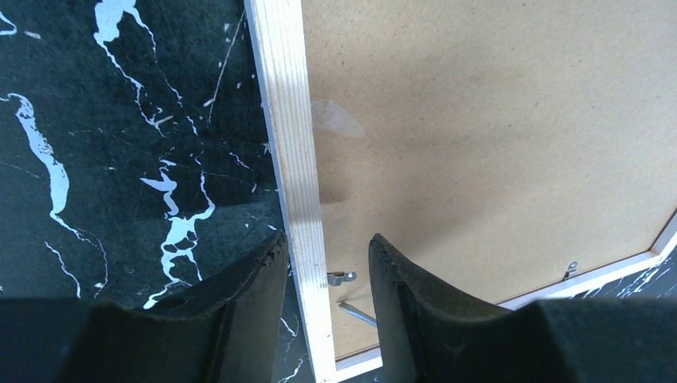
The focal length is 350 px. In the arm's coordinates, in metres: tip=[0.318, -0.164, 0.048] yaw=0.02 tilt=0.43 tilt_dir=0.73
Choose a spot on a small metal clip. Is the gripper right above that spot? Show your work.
Small metal clip: at (342, 277)
Where the gripper would land: (318, 218)
Offset right in the picture ≈ 0.014 m
Offset up in the picture ≈ -0.049 m
Picture right, in the arm's axes = (cos(yaw), sin(yaw)) = (cos(0.02), sin(0.02)) = (1.000, 0.020)
Picture up, in the arm's axes = (-sin(yaw), cos(yaw)) = (-0.020, 1.000)
Move = offset right * picture right + offset up * picture up = 0.014 * (1.000, 0.020) + (-0.049) * (-0.020, 1.000) = (0.015, -0.049) m
Target = tip + move = (0.318, -0.164) + (0.015, -0.049) = (0.333, -0.213) m
Distance to move = sqrt(0.015^2 + (-0.049)^2) = 0.051 m
Lined up (within 0.02 m)? 0.051 >= 0.02, so no
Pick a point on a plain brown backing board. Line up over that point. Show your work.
Plain brown backing board: at (506, 173)
Where the gripper would land: (318, 218)
Offset right in the picture ≈ 0.111 m
Offset up in the picture ≈ 0.000 m
Picture right, in the arm's axes = (cos(yaw), sin(yaw)) = (cos(0.02), sin(0.02)) = (1.000, 0.020)
Picture up, in the arm's axes = (-sin(yaw), cos(yaw)) = (-0.020, 1.000)
Move = offset right * picture right + offset up * picture up = 0.111 * (1.000, 0.020) + 0.000 * (-0.020, 1.000) = (0.111, 0.002) m
Target = tip + move = (0.318, -0.164) + (0.111, 0.002) = (0.429, -0.162) m
Distance to move = sqrt(0.111^2 + 0.002^2) = 0.111 m
Lined up before the move (within 0.02 m)? 0.111 >= 0.02, so no
